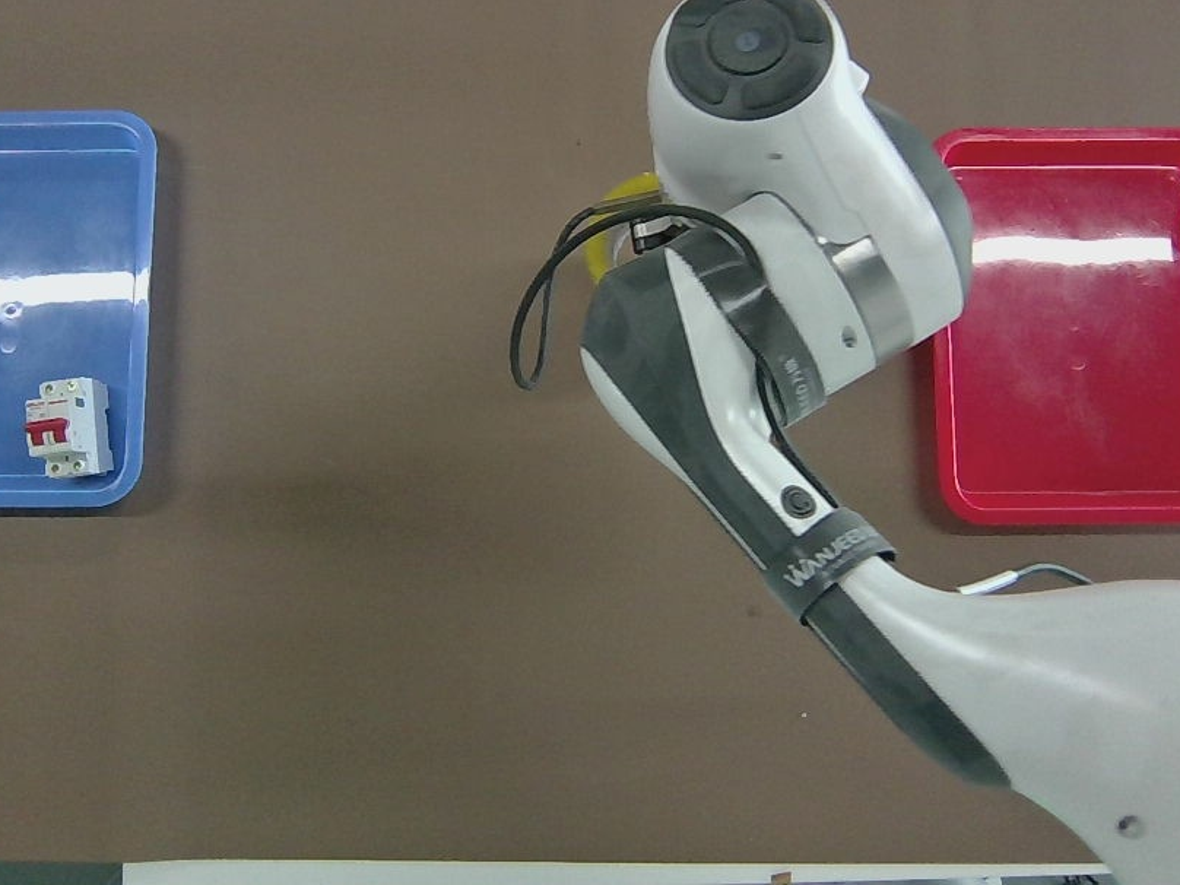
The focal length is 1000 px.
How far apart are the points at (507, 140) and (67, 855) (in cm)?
69.3
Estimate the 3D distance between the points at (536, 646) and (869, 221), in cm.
53.7
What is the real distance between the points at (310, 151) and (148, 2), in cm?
19.8
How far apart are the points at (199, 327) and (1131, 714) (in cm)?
74.7
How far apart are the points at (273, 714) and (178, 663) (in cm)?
8.9
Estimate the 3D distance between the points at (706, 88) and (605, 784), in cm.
61.7
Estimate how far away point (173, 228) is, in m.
0.866
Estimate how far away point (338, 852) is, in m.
0.813
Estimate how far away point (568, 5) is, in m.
0.892
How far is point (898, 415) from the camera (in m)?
0.847
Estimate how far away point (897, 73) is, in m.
0.883
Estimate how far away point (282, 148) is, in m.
0.880
